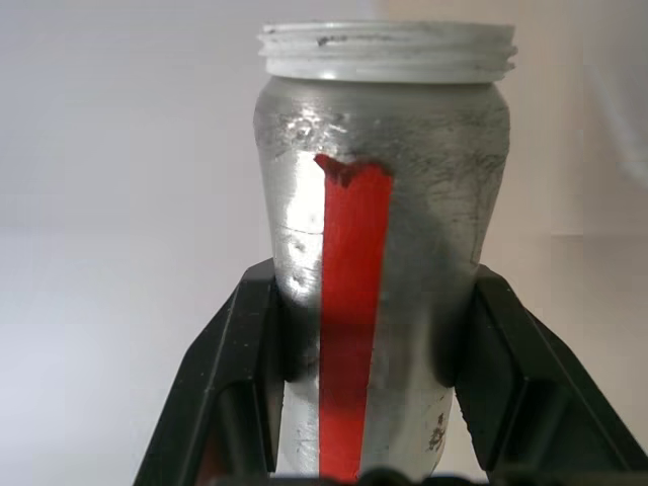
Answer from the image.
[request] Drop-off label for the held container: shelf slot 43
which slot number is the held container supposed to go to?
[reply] It should go to shelf slot 43.
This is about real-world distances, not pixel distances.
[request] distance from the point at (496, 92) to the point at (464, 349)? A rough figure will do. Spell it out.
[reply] Two inches
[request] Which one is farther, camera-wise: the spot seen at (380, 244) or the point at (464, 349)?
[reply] The point at (464, 349)
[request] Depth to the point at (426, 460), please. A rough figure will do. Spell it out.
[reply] Four inches
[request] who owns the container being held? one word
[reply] Unknown
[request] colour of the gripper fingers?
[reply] Black
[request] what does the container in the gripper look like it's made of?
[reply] It looks like metal, with a scuffed silvery surface.
